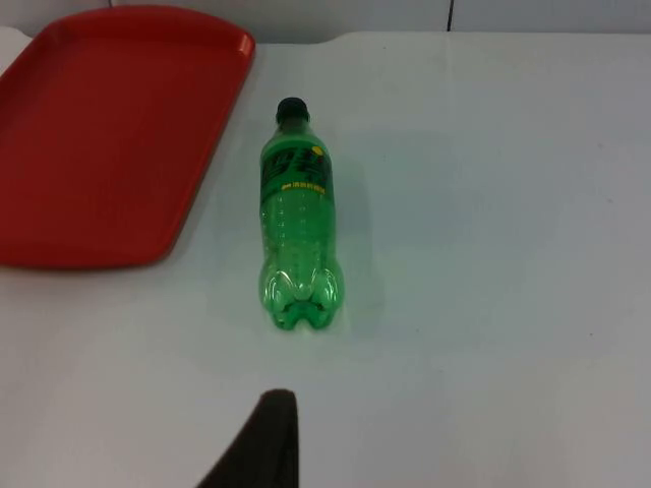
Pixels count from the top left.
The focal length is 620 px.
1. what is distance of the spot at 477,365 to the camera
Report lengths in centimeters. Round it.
~44 cm
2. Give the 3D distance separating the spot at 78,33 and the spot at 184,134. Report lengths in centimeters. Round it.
~23 cm
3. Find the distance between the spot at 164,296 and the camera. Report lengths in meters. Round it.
~0.49 m
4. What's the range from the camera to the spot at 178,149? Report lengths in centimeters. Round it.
~60 cm
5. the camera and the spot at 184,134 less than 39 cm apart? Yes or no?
no
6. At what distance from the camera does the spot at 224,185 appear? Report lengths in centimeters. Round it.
~57 cm
